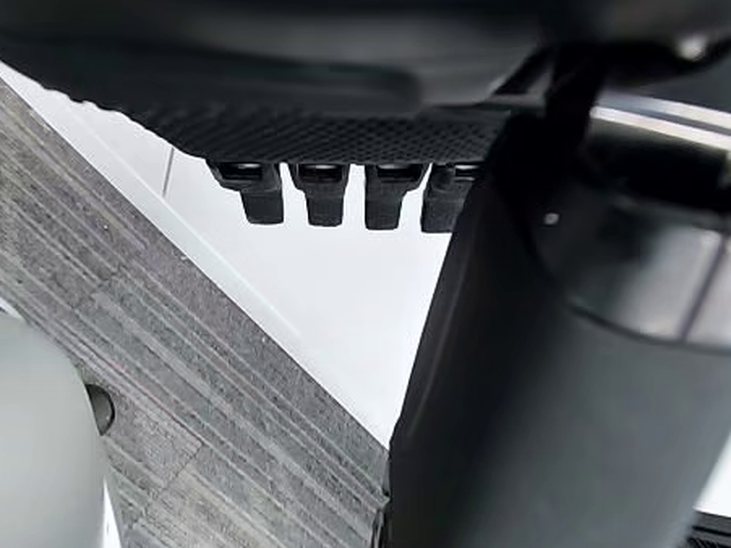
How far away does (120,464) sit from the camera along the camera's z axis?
0.521m

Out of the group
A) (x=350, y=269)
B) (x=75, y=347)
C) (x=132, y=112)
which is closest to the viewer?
(x=132, y=112)

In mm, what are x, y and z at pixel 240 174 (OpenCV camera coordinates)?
(-29, -23, 112)

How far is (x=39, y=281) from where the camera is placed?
20.64 inches

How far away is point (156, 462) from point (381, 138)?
57.2cm

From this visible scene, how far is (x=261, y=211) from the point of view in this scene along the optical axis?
136 mm

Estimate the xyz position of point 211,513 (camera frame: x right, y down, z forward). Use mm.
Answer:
(-181, 282, 549)

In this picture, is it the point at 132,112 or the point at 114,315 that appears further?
the point at 114,315

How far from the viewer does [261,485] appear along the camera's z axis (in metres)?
0.579

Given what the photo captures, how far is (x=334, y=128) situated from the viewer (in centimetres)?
7.3

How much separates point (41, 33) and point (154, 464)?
1.906 feet

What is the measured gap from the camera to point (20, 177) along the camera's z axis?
533mm

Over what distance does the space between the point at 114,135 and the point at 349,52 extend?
49.0cm

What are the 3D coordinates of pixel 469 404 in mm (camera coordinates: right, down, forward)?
(10, 13, 46)

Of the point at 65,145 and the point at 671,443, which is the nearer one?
the point at 671,443

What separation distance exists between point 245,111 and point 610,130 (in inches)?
1.70

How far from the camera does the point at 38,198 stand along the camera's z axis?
21.16 inches

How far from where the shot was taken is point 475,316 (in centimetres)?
4.6

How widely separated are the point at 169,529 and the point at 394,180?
56.7 centimetres

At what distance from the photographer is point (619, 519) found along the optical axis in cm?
4.5

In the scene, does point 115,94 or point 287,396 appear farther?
point 287,396

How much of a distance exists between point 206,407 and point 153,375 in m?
0.073

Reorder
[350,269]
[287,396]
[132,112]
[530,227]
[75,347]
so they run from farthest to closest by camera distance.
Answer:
[287,396] → [75,347] → [350,269] → [132,112] → [530,227]
